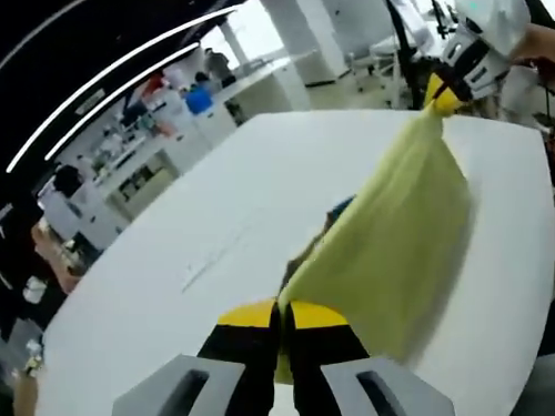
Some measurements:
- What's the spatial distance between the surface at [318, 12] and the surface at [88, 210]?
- 4.62 m
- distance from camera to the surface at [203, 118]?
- 2.22 m
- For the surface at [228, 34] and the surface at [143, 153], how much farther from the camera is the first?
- 2.48 m
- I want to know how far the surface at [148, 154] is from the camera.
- 2.09 m
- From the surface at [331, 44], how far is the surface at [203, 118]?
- 2.95 m
